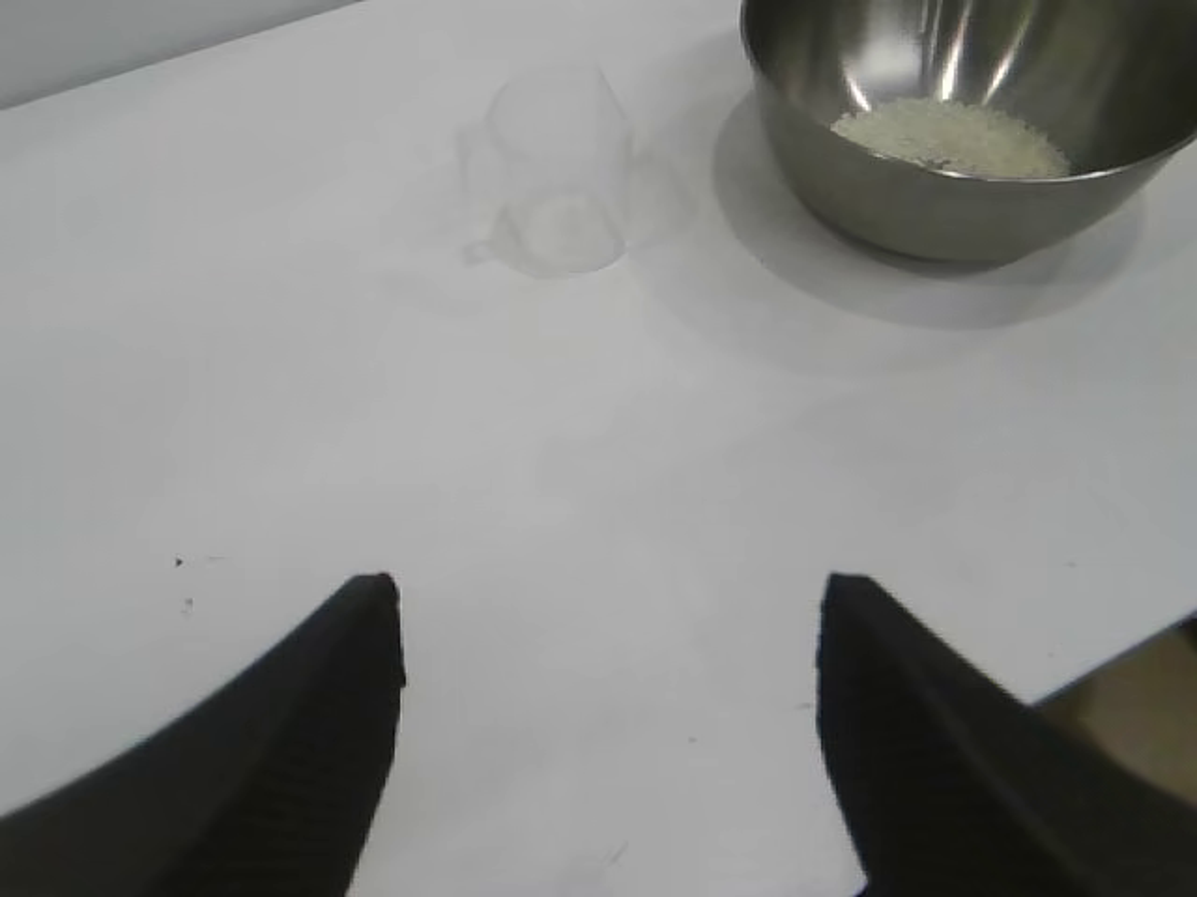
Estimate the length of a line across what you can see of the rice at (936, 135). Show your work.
Real size ≈ 11.7 cm
Edges: (841, 114), (1068, 164)
Size in the image = √((1068 − 841)² + (164 − 114)²) = 232 px
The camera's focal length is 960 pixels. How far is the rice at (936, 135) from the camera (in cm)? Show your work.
Depth = focal length × real size ÷ size in the image = 960 × 11.7 ÷ 232 = 48.4 cm
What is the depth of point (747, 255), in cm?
47.1
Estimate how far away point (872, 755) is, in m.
0.103
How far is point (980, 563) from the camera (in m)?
0.372
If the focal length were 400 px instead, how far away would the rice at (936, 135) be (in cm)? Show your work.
Depth = focal length × real size ÷ size in the image = 400 × 11.7 ÷ 232 = 20.2 cm
